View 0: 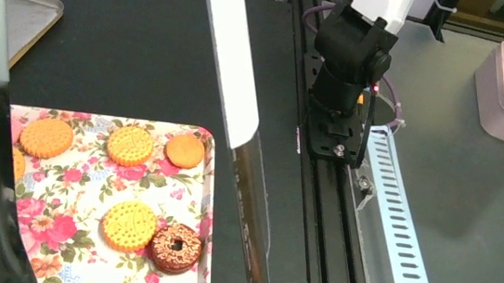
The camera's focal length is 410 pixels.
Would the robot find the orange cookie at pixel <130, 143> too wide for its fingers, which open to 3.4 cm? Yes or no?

Yes

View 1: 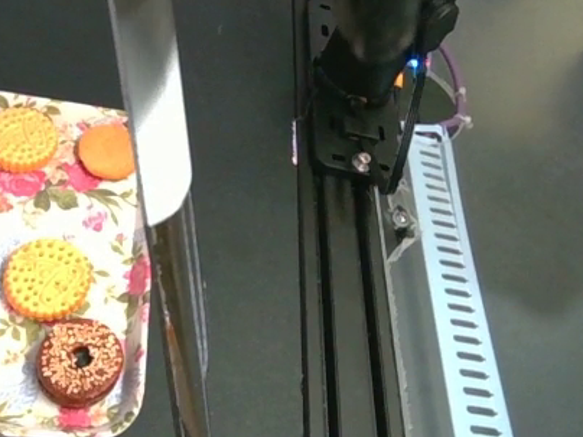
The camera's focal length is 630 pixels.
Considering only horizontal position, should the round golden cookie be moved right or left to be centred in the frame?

Right

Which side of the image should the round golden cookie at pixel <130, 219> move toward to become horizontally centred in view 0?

Right

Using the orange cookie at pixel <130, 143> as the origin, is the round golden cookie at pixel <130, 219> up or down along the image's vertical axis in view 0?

Down

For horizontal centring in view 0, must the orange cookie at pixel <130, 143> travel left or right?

Right

